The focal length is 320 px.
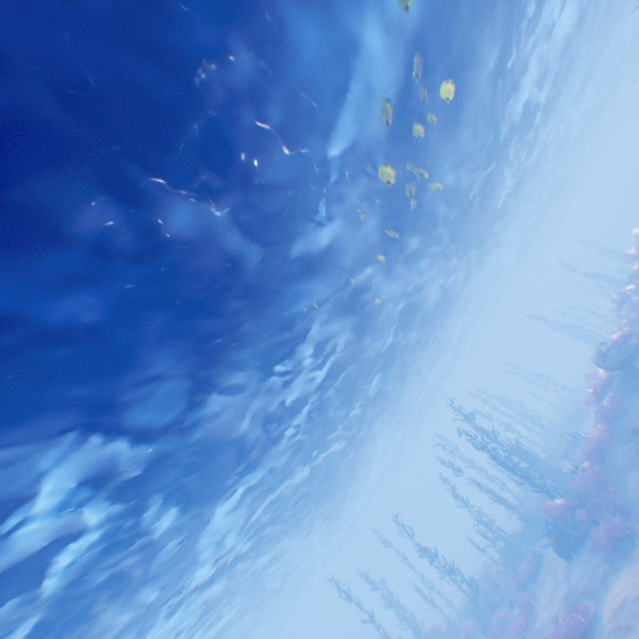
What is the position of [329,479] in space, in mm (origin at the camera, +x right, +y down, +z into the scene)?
(867, 13252, 26422)

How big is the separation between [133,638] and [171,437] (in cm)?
1236

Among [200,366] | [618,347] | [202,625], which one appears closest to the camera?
[200,366]

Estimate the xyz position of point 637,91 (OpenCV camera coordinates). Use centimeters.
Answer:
(4784, -3432, 4806)

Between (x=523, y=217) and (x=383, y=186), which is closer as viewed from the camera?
(x=383, y=186)

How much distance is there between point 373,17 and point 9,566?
52.7 ft

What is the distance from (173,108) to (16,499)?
8.88 metres

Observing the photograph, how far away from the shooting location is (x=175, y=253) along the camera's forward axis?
6996 millimetres

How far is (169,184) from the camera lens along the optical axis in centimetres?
622

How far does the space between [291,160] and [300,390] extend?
32.1 feet

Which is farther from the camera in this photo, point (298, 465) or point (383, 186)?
point (298, 465)

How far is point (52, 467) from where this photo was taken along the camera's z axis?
24.1 ft

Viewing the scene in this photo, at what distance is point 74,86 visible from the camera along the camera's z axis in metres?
4.63

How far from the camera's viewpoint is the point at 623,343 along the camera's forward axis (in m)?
15.2

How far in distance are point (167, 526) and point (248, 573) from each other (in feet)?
47.5

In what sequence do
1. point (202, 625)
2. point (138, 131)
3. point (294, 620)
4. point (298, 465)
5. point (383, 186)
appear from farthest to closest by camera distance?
1. point (294, 620)
2. point (202, 625)
3. point (298, 465)
4. point (383, 186)
5. point (138, 131)

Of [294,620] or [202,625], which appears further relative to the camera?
[294,620]

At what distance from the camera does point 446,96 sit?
25.2 ft

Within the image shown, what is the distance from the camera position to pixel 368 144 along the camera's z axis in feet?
32.4

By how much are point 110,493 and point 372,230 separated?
12.1 m

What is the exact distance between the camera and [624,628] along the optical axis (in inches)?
369

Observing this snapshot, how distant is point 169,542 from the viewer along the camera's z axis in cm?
1269

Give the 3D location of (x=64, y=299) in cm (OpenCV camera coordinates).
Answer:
(-468, -38, 586)
